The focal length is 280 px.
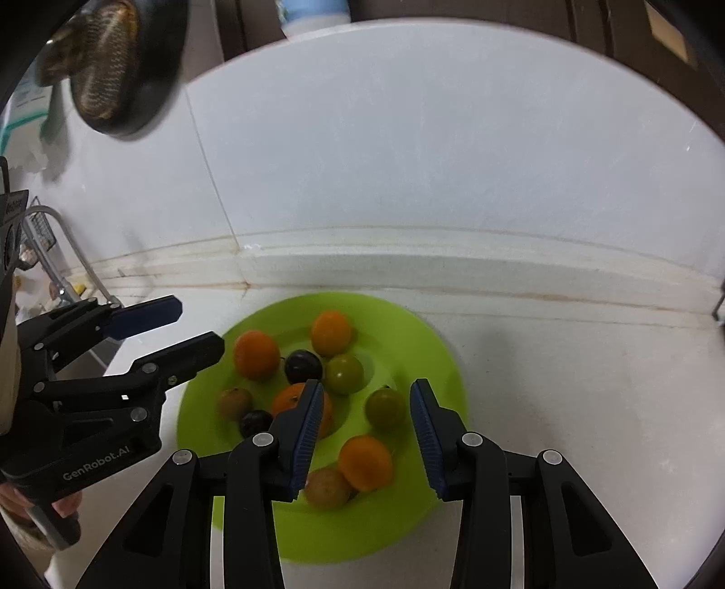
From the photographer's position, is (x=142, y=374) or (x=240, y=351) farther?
(x=240, y=351)

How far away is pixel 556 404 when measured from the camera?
0.550 ft

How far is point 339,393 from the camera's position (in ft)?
0.628

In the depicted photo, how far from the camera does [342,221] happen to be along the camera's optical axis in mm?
249

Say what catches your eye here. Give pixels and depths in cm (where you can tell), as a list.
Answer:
- faucet (81, 255)
- tiled wall (408, 159): 19.4 cm
- white counter (567, 385): 17.6 cm

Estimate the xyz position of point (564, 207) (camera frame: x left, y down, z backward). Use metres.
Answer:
(-0.173, -0.091, -0.187)

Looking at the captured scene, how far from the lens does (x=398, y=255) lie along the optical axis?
0.814 ft

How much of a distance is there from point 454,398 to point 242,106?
0.925 ft

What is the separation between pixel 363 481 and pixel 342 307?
0.146m

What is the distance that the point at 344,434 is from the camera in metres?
0.175

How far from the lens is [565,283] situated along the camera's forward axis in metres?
0.225

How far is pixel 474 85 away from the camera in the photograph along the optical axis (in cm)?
13.9

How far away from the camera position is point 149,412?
78 mm

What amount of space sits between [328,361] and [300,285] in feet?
0.366

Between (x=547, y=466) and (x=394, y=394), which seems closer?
(x=547, y=466)

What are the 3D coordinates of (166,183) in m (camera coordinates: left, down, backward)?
(0.230, -0.147, -0.235)

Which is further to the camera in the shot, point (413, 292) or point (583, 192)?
point (413, 292)

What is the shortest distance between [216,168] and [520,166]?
0.900ft
